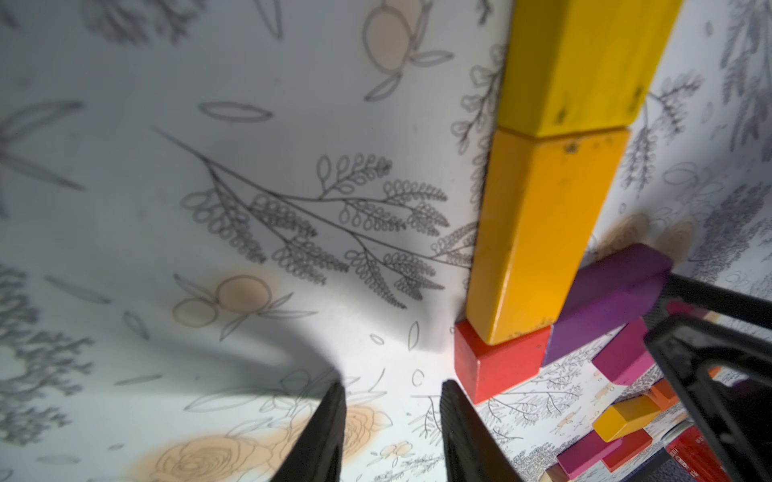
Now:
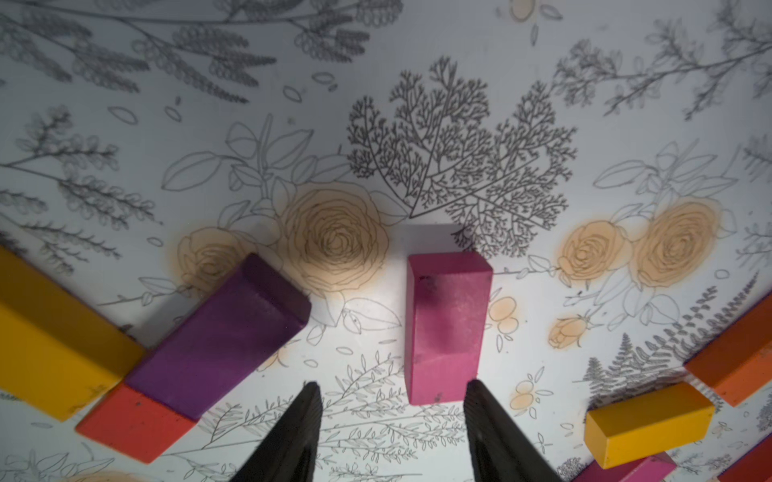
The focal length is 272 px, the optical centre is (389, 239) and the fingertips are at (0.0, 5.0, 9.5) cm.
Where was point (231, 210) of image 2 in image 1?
[662, 211]
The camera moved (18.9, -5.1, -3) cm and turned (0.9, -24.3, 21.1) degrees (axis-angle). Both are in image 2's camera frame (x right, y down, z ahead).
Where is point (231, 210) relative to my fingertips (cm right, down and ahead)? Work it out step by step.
In image 1: (662, 211)
Lens distortion: small
Corrected for the turn = (662, 211) rotated by (-0.9, 24.3, -21.1) degrees = (1025, -28)
Disparity in x = 1025 − 231 = 794 px
Pixels from centre = 1025 − 389 = 636 px
Depth = (focal length × move right − pixels from centre × move ahead) / disparity = (272 × 18.9 − 636 × (-3)) / 794 = (5140.8 − (-1908)) / 794 = 7048.8 / 794 = 8.9 cm
Right of the camera = (x − centre x) × depth / focal length = (231 − 389) × 8.9 / 272 = -5.2 cm
Down from the camera = (y − centre y) × depth / focal length = (210 − 239) × 8.9 / 272 = -0.9 cm
From the fingertips = (right, down, depth) − fingertips = (-5.2, -0.9, 8.9) − (0.0, 5.0, 9.5) = (-5.2, -5.9, -0.6) cm
Between the fingers? no
